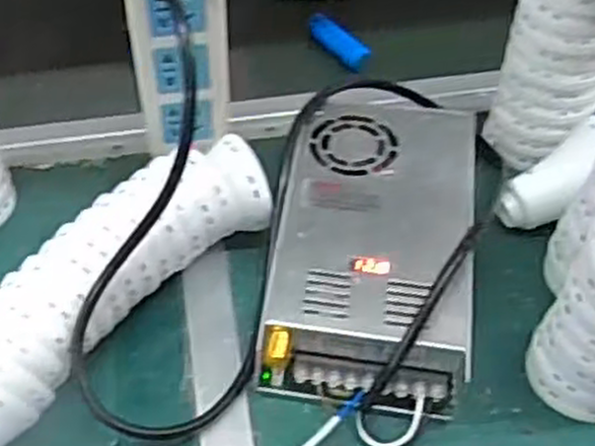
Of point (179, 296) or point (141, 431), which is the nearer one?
point (141, 431)

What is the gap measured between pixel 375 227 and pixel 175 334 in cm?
14.1

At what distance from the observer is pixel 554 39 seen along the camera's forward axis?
0.517m

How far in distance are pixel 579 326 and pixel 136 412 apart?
0.807 ft

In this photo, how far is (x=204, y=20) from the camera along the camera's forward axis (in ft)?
1.534

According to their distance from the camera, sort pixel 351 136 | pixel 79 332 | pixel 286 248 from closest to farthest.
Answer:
pixel 79 332 < pixel 286 248 < pixel 351 136

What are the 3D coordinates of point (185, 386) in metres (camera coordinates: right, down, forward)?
(-0.067, 0.098, 0.461)

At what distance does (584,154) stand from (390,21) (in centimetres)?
32.6

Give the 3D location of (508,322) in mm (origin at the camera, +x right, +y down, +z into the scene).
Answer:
(130, 63, 506)

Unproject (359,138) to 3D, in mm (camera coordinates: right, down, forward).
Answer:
(39, -54, 538)

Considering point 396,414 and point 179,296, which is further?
point 179,296

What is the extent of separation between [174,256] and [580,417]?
0.253 m

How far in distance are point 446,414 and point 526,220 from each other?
15.1cm

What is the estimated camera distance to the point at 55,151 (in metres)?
0.579

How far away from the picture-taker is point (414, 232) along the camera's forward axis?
0.487 metres

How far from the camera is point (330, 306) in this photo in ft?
1.470

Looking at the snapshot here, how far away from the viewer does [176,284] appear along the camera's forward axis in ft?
1.682

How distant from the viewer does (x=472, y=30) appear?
74.6 centimetres

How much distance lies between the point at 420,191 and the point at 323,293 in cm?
10.1

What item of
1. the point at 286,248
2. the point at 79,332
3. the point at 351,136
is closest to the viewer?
the point at 79,332

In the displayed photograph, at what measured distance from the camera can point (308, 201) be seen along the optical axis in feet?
1.635

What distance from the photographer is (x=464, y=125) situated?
545 millimetres

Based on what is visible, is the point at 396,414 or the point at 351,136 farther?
the point at 351,136
